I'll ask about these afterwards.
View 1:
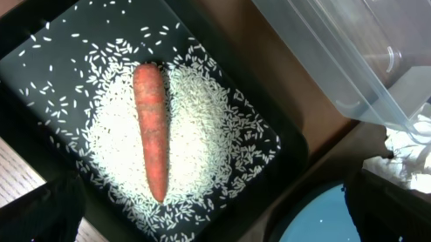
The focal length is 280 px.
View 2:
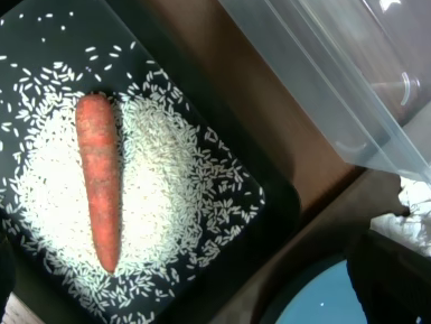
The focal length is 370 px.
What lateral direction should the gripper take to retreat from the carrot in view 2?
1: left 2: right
2: right
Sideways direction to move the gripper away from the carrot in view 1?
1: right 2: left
1: right
